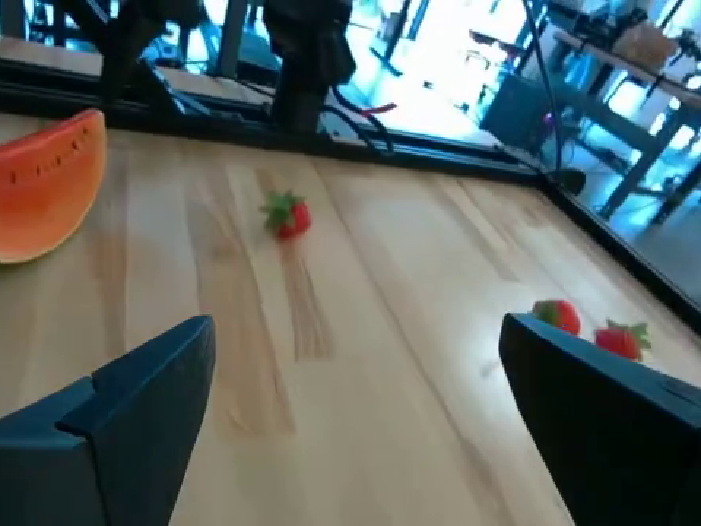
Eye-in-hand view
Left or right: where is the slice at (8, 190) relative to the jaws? left
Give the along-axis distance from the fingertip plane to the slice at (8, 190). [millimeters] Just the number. 158
